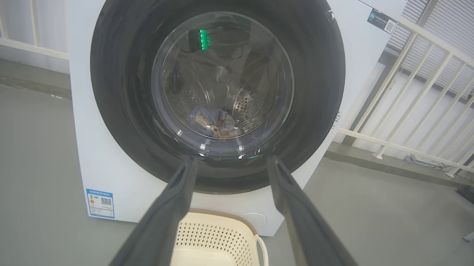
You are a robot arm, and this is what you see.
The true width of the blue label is 7.4 centimetres.
